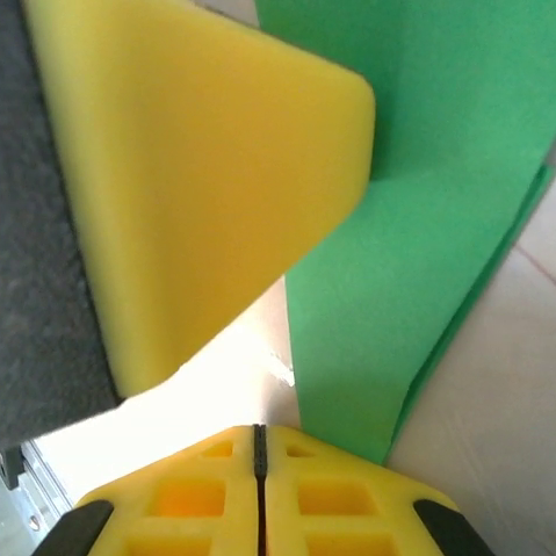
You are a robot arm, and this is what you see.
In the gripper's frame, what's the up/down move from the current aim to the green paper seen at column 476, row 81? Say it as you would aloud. up: seven centimetres
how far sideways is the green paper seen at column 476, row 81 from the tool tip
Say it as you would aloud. right: two centimetres
